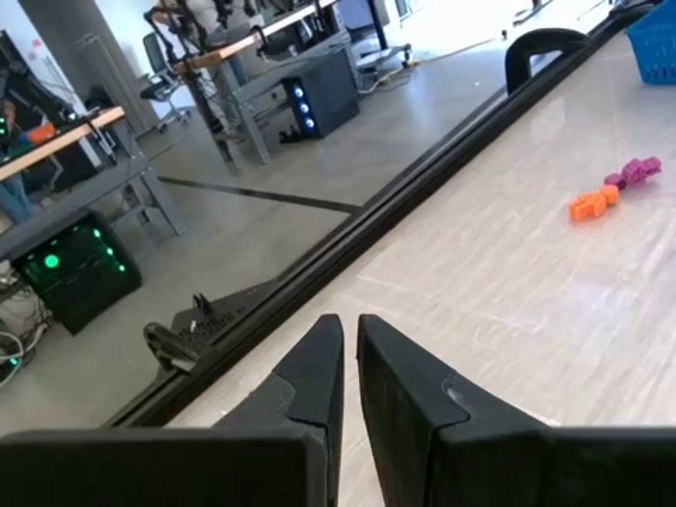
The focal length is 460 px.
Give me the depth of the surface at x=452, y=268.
About 0.36 m
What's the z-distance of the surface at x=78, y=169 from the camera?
About 2.79 m
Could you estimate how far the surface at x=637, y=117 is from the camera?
About 0.46 m
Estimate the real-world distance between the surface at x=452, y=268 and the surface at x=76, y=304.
About 2.28 m
